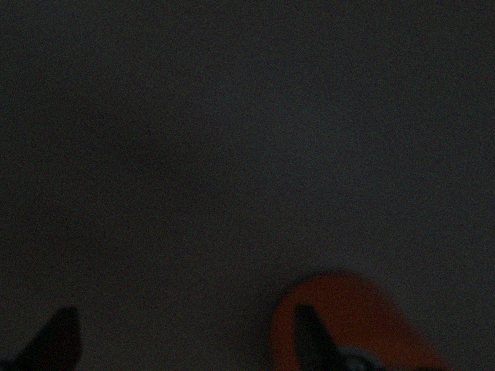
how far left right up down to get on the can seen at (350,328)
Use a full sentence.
Relative to where the gripper currently aims, the can seen at (350,328) lies 153 mm right and 116 mm down.
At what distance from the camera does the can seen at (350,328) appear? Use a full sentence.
The camera sees the can seen at (350,328) at a depth of 366 mm.
